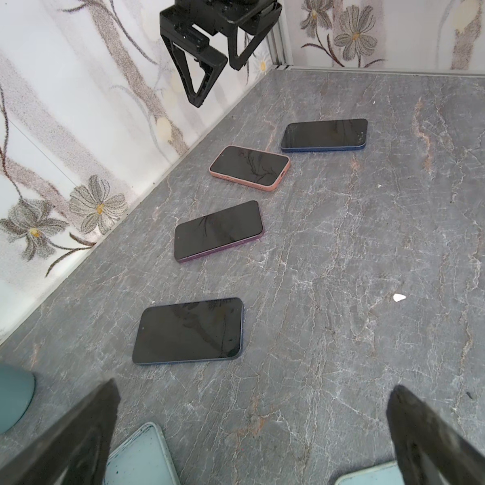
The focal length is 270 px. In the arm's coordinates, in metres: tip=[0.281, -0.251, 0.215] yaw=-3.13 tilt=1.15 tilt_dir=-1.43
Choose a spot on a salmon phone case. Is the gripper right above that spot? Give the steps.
Salmon phone case: at (257, 169)
Where the gripper would land: (315, 440)
Offset right in the image ≈ -0.041 m
Offset up in the image ≈ 0.371 m
Image right, in the arm's axes = (cos(yaw), sin(yaw)) = (cos(-3.13), sin(-3.13)) = (-1.000, -0.012)
Image up, in the arm's axes = (-sin(yaw), cos(yaw)) = (0.012, -1.000)
Move = offset right · image right + offset up · image up = -0.041 · (-1.000, -0.012) + 0.371 · (0.012, -1.000) = (0.045, -0.371) m
Target = tip + move = (0.281, -0.251) + (0.045, -0.371) = (0.326, -0.622) m
Distance to move = √(0.045² + (-0.371)²) = 0.374 m
Lined up (within 0.02 m)? 0.374 ≥ 0.02, so no
